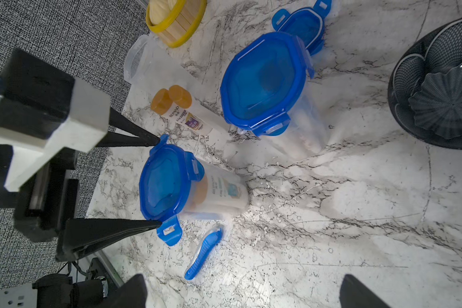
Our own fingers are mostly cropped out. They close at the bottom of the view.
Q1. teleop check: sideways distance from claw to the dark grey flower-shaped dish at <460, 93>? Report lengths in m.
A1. Right by 0.221m

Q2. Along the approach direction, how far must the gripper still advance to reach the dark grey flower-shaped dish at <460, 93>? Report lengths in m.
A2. 0.157m

